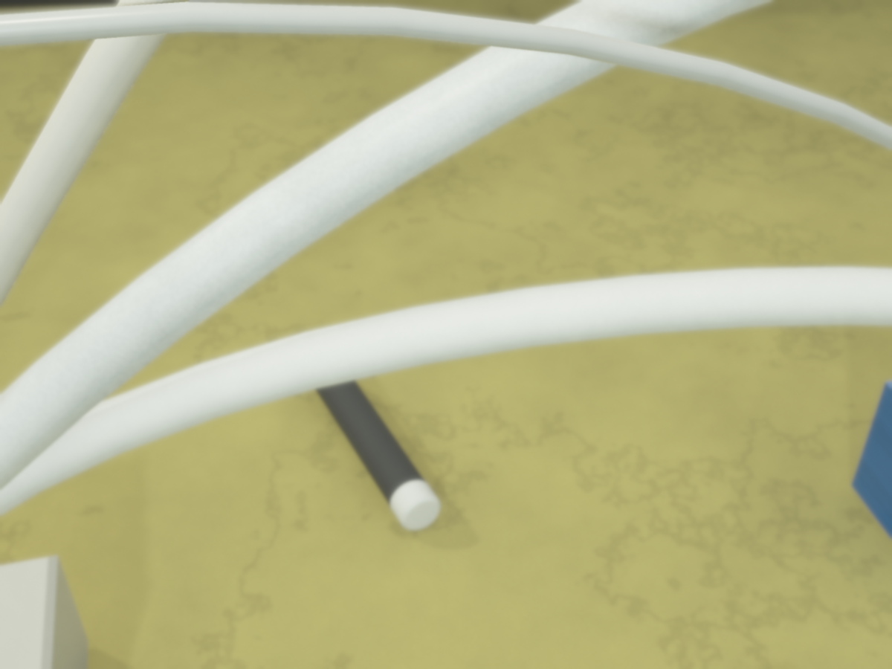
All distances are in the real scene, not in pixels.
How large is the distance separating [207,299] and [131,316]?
0.01m

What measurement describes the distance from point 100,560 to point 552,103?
361mm

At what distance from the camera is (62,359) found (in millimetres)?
201

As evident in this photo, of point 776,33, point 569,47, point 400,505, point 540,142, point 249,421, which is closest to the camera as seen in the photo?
point 569,47

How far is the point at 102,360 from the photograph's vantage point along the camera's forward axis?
0.20 meters

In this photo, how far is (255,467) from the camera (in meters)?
0.36

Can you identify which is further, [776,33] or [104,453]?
[776,33]

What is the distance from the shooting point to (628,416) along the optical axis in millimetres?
384

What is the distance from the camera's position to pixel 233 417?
385 mm

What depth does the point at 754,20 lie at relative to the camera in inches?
26.62

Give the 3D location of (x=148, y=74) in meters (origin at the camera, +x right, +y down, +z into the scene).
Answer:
(-0.173, -0.151, 0.617)

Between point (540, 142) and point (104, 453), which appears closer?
point (104, 453)

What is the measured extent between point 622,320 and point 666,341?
0.22m

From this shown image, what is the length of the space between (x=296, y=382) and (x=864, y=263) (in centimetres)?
33.1

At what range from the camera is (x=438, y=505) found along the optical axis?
34.0cm

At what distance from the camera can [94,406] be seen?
0.21m

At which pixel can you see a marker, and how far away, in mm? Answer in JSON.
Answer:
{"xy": [381, 455], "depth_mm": 350}

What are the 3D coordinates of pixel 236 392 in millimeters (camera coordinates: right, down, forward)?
(-42, 12, 209)
